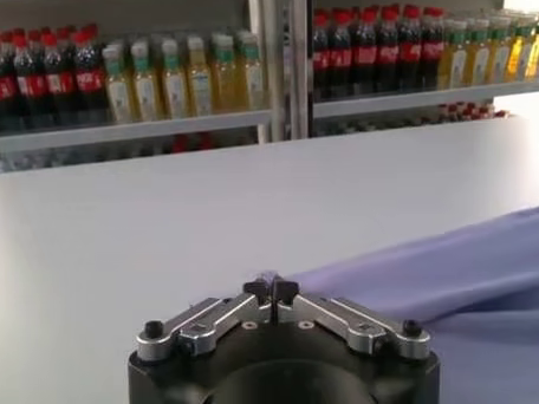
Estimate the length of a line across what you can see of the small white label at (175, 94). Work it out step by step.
True size ≈ 11.0 cm
Edges: (172, 76), (179, 118)
Size in the image = √((179 − 172)² + (118 − 76)²) = 43 px
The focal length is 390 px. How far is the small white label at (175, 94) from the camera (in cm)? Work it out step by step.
Distance = focal length × true size / size in the image = 390 × 11.0 / 43 = 99.8 cm
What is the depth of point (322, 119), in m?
1.380
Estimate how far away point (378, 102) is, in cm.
113.4
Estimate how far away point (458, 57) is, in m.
1.148
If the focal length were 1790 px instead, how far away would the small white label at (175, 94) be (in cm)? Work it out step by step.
Distance = focal length × true size / size in the image = 1790 × 11.0 / 43 = 457.9 cm
